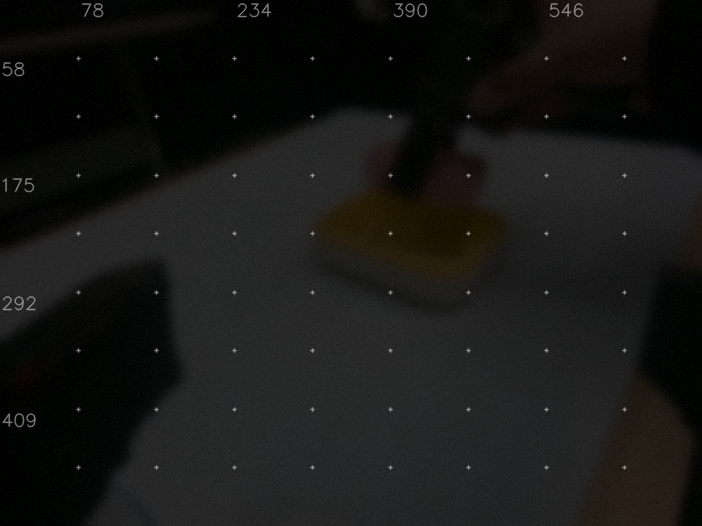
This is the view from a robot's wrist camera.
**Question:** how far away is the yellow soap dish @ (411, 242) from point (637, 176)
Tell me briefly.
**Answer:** About 26.8 centimeters apart.

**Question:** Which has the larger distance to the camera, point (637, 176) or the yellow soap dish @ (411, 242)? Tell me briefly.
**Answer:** Probably point (637, 176).

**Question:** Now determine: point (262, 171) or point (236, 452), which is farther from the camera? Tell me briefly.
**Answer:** That would be point (262, 171).

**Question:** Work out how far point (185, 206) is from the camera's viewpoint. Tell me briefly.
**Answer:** Estimated at 49.9 centimeters.

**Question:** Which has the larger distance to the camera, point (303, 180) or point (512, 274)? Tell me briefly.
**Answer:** Point (303, 180).

